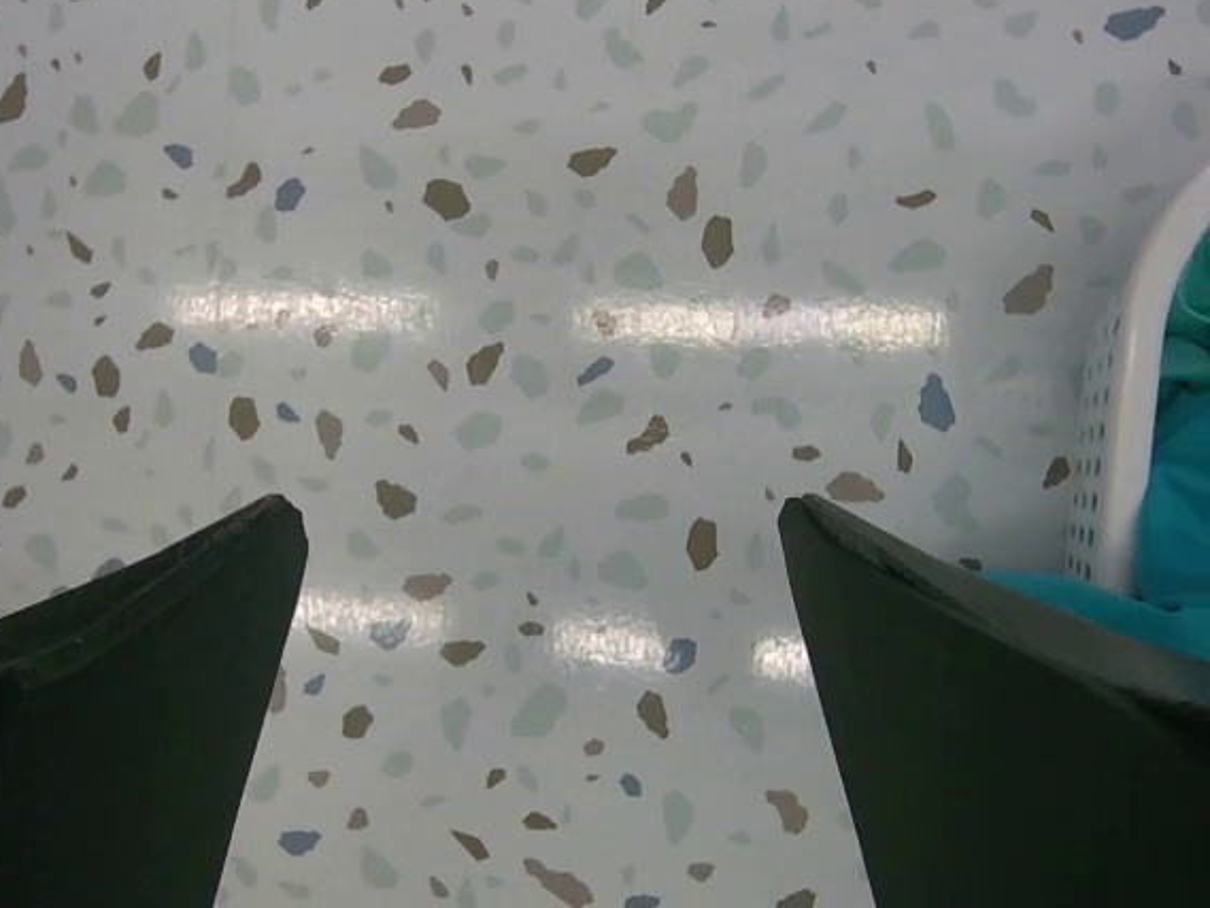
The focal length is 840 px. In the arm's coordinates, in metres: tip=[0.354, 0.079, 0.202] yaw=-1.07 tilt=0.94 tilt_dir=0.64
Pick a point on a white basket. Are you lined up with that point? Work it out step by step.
White basket: pixel (1121, 366)
Spot straight below the gripper: (630, 477)
Error right in the image ≈ 0.139 m
Error up in the image ≈ 0.033 m
Image right, in the arm's axes = (cos(yaw), sin(yaw)) = (cos(-1.07), sin(-1.07)) = (0.480, -0.877)
Image up, in the arm's axes = (-sin(yaw), cos(yaw)) = (0.877, 0.480)
Move = error right * image right + error up * image up = 0.139 * (0.480, -0.877) + 0.033 * (0.877, 0.480) = (0.096, -0.106) m
Target = tip + move = (0.354, 0.079) + (0.096, -0.106) = (0.450, -0.027) m
Length of the move = sqrt(0.096^2 + (-0.106)^2) = 0.143 m
Lined up (within 0.02 m)? 0.143 >= 0.02, so no
